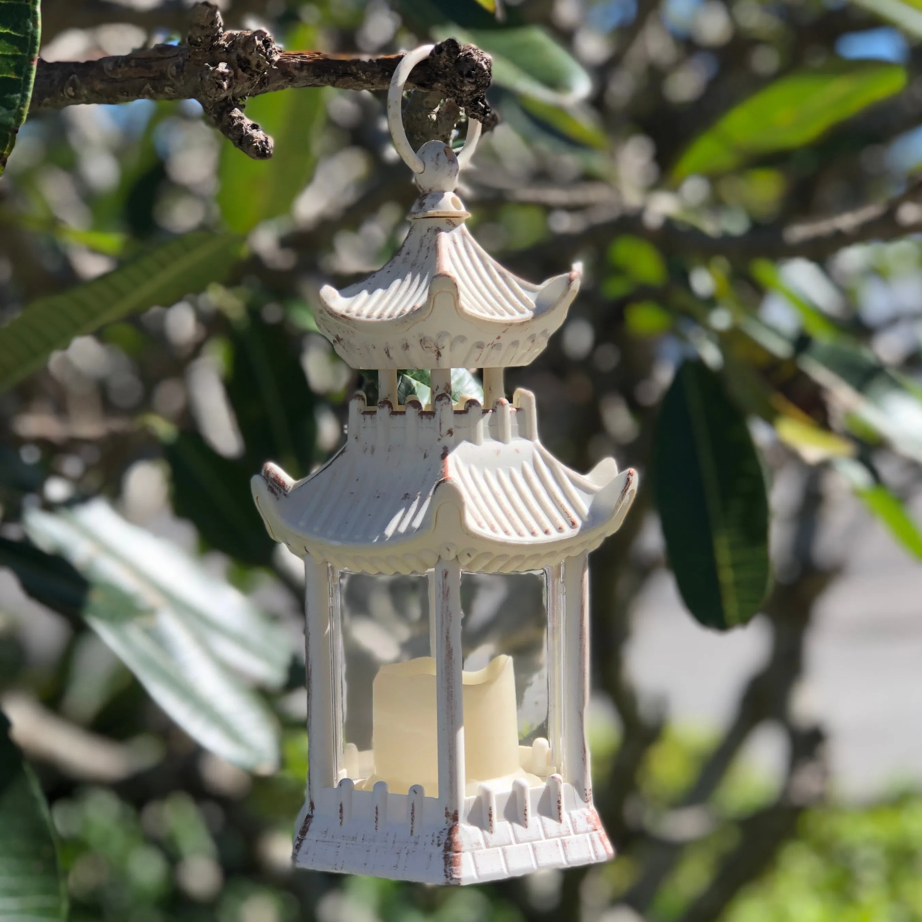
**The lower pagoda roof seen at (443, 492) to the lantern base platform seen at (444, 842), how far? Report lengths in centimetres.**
roughly 7.7 cm

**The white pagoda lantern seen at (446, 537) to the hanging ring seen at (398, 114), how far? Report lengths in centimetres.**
roughly 9.5 cm

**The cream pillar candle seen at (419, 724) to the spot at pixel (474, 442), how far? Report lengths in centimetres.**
roughly 6.7 cm

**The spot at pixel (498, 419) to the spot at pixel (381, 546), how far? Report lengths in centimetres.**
roughly 4.3 cm

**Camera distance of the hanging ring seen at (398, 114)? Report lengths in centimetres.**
roughly 41.8 cm

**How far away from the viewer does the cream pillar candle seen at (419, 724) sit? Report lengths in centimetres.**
roughly 43.4 cm

